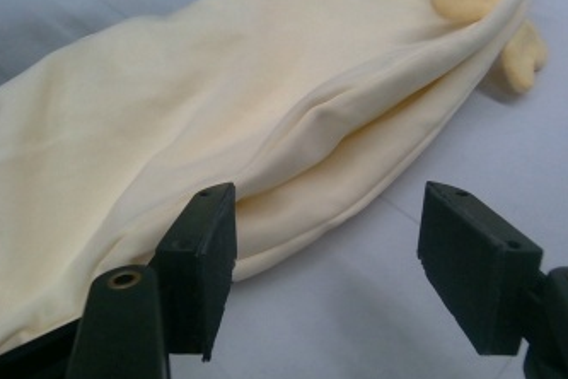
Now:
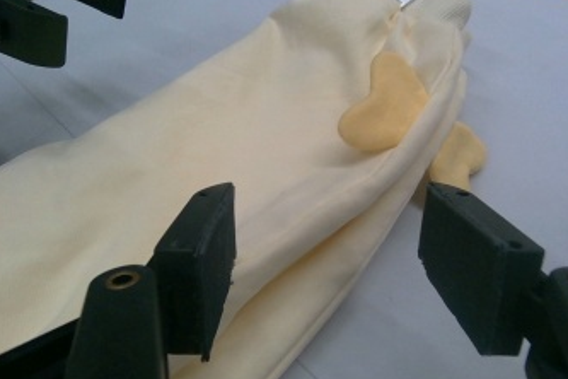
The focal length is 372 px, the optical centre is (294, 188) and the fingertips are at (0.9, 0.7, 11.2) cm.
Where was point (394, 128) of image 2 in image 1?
[479, 4]
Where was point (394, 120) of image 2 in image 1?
out of view
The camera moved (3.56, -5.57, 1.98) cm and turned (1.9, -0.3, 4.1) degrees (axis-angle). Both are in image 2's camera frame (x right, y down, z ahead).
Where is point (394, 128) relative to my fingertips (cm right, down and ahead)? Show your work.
In image 1: (479, 4)
Lens distortion: small
With the camera's turn undone = (479, 4) rotated by (-1.9, 0.3, -4.1) degrees = (465, 6)
Disparity in y = 6 − 128 = -122 px
Pixels from centre = 6 − 188 = -182 px
Depth = (focal length × move down − pixels from centre × move ahead) / disparity = (372 × (-5.57) − (-182) × 1.98) / (-122) = (-2072.04 − (-360.36)) / (-122) = -1711.68 / (-122) = 14.0 cm
Right of the camera = (x − centre x) × depth / focal length = (394 − 294) × 14.0 / 372 = 3.8 cm
Down from the camera = (y − centre y) × depth / focal length = (128 − 188) × 14.0 / 372 = -2.3 cm
From the fingertips = (right, down, depth) − fingertips = (3.8, -2.3, 14.0) − (0.9, 0.7, 11.2) = (2.9, -3.0, 2.8) cm
Is that point where the fingertips would close? no
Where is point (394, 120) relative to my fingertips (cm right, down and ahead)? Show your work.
In image 1: out of view, so can't triangulate
Depth ≈ 14.4 cm
Right of the camera = (x − centre x) × depth / focal length = (394 − 294) × 14.4 / 372 = 3.9 cm
Down from the camera = (y − centre y) × depth / focal length = (120 − 188) × 14.4 / 372 = -2.6 cm
From the fingertips = (right, down, depth) − fingertips = (3.9, -2.6, 14.4) − (0.9, 0.7, 11.2) = (3.0, -3.3, 3.2) cm
Is that point where the fingertips would close? no
